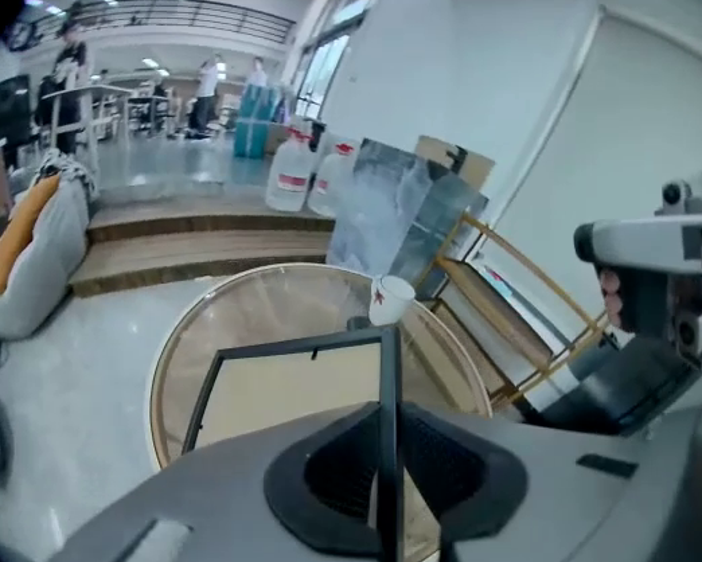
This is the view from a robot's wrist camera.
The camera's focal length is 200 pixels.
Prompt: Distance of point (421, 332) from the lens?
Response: 47.1 cm

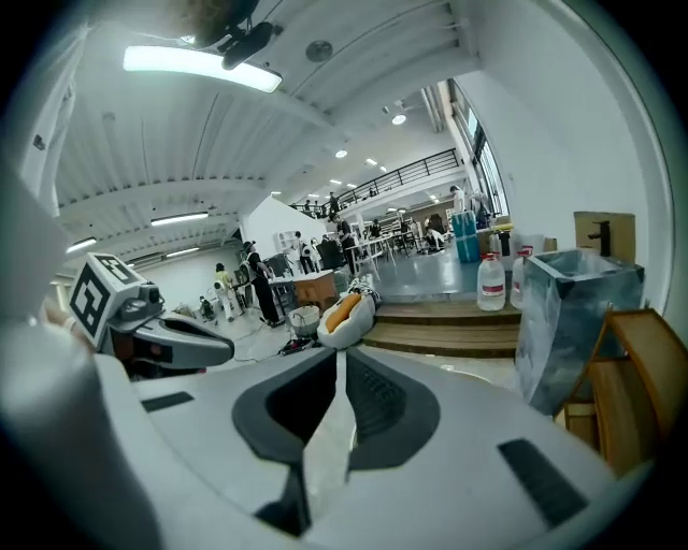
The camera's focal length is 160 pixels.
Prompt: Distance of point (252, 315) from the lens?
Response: 406.7 cm

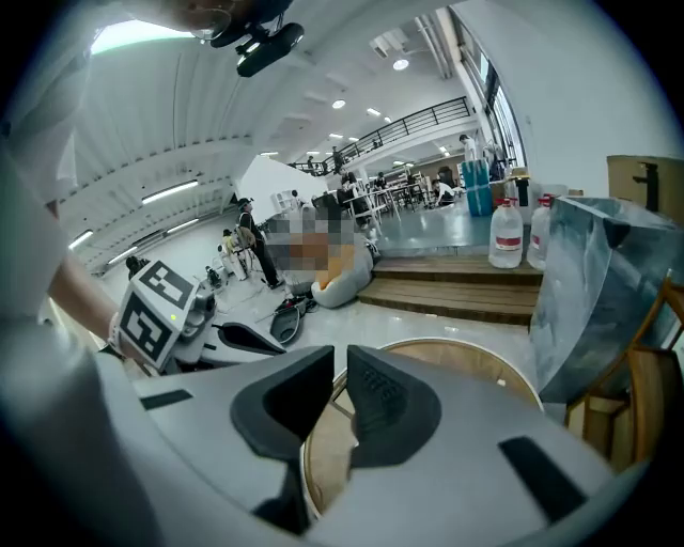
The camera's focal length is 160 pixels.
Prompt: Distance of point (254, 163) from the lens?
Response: 418.2 cm

